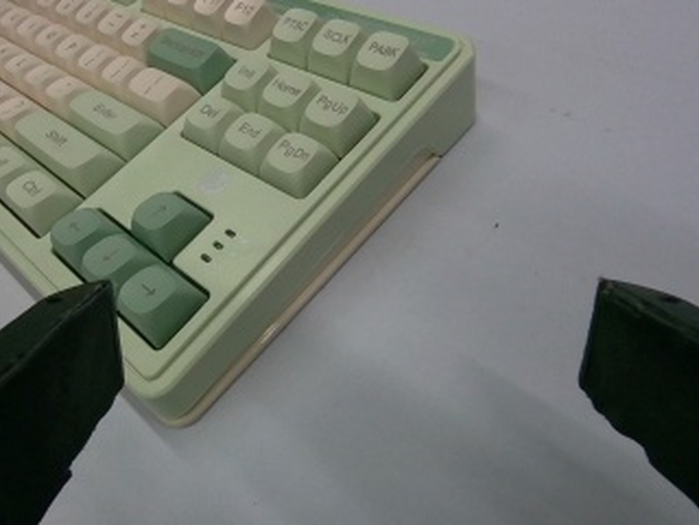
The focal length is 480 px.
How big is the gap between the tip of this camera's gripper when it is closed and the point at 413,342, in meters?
0.034

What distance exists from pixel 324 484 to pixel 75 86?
16.9 centimetres

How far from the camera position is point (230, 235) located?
133mm

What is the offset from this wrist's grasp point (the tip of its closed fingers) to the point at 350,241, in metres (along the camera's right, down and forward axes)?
(0.002, -0.013, 0.037)

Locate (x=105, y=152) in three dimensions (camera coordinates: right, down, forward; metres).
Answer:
(-0.083, -0.038, 0.154)

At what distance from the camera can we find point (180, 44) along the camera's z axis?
17.4 centimetres

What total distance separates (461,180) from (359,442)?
0.095m

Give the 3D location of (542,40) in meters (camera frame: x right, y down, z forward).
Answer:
(0.082, -0.095, 0.211)

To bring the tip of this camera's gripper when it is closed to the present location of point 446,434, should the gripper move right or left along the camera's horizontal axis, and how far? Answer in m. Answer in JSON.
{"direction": "right", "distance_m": 0.026}

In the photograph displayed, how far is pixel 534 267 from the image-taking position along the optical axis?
14.6 cm

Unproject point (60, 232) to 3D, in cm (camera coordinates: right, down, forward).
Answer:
(-8.6, -0.9, 13.3)

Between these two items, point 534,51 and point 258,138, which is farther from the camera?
point 534,51

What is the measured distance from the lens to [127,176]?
15.0 centimetres

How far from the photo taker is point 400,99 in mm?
152

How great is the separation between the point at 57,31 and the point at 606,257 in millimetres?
236

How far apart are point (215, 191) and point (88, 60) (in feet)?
0.326

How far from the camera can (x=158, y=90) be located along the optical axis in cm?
16.4

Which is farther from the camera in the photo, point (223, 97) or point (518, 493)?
point (223, 97)

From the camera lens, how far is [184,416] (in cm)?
12.3

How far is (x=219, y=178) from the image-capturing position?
0.475 feet

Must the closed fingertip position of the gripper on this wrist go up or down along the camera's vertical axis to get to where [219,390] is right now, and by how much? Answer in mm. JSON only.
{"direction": "down", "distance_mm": 29}

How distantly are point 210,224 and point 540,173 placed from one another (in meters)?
0.111

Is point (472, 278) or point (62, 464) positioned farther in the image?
point (472, 278)

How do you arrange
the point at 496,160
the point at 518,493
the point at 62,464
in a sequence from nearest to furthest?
the point at 62,464, the point at 518,493, the point at 496,160

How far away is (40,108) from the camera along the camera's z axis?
0.170 meters

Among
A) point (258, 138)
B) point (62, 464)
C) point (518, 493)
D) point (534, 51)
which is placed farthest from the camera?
point (534, 51)
